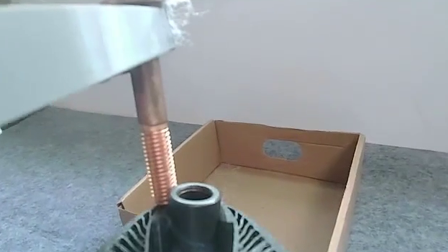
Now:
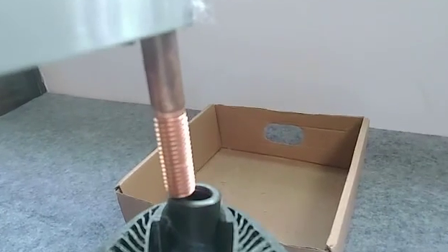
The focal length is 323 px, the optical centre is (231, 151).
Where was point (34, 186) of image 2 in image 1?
[36, 201]
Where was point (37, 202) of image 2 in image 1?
[39, 217]
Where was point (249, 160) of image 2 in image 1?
[249, 175]
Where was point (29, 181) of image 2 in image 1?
[32, 196]
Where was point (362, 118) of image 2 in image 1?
[358, 134]
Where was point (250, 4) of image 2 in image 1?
[249, 24]
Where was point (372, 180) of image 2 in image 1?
[370, 195]
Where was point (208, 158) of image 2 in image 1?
[209, 173]
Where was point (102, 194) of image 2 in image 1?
[104, 210]
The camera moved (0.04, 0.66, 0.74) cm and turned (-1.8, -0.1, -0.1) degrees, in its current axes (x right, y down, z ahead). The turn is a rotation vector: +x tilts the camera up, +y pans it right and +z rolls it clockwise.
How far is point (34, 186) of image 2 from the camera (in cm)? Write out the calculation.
Match in image 1: (36, 201)
Lens distortion: small
With the camera's turn undone = (36, 201) rotated by (1.8, 0.1, 0.1) degrees = (38, 190)
Shift in x = 38 - 34 = 4 px, too small to triangulate
Estimated depth ≈ 43.5 cm
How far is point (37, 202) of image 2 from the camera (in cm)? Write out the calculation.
Match in image 1: (39, 217)
Lens distortion: small
With the camera's turn undone = (39, 217) rotated by (1.8, 0.1, 0.1) degrees = (41, 206)
Shift in x = 41 - 37 = 4 px, too small to triangulate
Estimated depth ≈ 40.6 cm
